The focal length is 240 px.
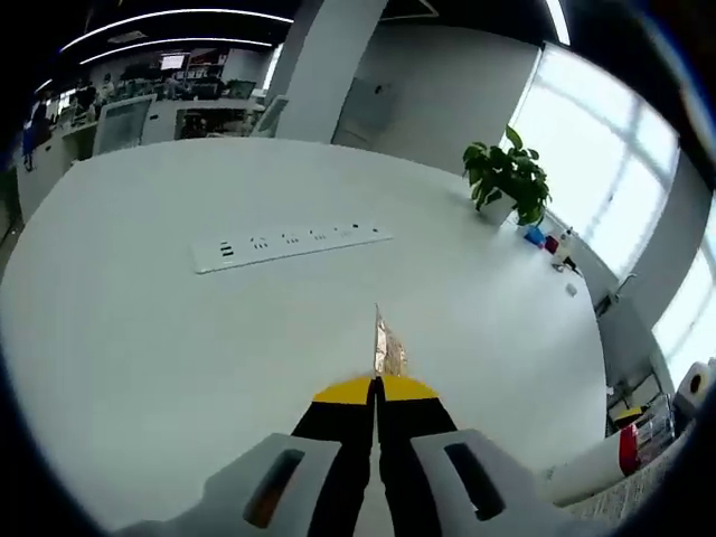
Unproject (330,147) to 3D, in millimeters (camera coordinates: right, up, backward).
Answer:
(-119, 451, -794)

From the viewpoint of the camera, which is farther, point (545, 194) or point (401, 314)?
point (545, 194)

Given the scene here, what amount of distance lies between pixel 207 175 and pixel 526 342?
63.1cm

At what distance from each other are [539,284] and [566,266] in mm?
773

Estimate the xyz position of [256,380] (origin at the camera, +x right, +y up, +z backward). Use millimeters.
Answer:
(-79, -84, -150)

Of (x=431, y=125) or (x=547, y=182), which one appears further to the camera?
(x=431, y=125)

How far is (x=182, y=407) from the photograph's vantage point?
4.23 inches

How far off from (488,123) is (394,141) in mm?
1202

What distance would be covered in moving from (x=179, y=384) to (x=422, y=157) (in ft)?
9.191

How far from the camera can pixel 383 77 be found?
2.452m

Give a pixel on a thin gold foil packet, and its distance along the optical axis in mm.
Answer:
[385, 346], 143 mm

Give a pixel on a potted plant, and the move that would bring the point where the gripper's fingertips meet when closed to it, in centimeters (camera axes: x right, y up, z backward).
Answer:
(510, 179), offset (48.2, 33.8, -49.6)

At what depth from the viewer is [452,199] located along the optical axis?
0.788 m

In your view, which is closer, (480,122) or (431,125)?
(480,122)

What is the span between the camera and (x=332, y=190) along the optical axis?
461 mm

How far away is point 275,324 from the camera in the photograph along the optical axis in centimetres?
19.4

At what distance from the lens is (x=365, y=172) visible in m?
0.647

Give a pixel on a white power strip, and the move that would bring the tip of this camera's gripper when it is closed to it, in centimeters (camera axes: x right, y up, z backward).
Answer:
[291, 241], offset (-8.8, 8.5, -16.7)

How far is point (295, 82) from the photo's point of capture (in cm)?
182.5

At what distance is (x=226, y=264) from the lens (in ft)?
0.732
